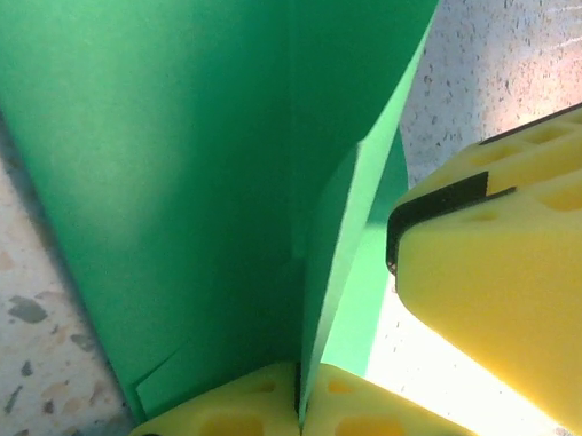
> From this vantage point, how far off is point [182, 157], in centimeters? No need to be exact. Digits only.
7
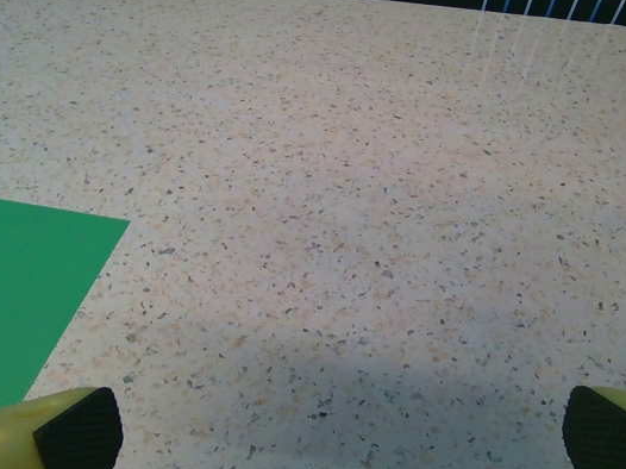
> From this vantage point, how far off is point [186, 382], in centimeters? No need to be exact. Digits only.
18
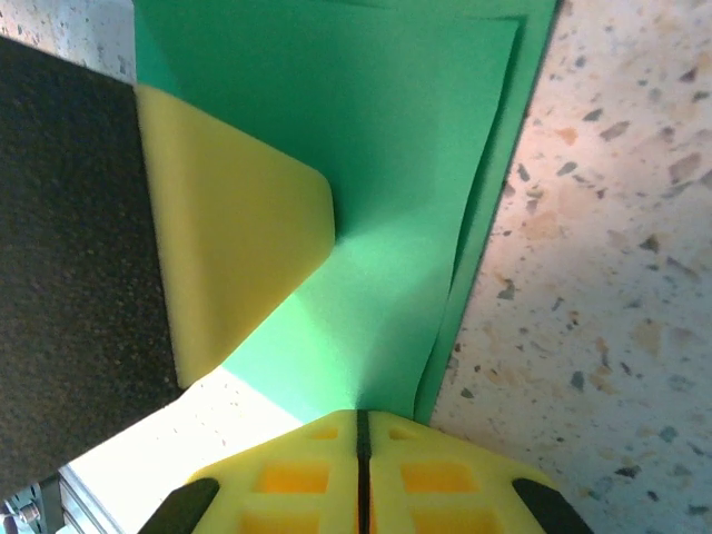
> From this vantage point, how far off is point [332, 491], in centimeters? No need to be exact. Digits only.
6
